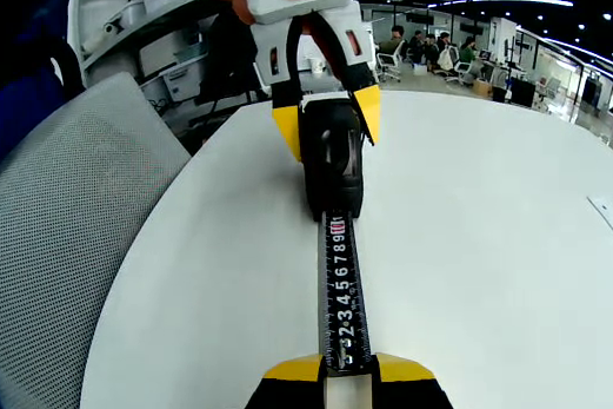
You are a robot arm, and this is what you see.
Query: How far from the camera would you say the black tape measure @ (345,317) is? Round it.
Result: The camera is 5in from the black tape measure @ (345,317).
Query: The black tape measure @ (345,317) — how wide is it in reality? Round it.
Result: Probably around 1in.
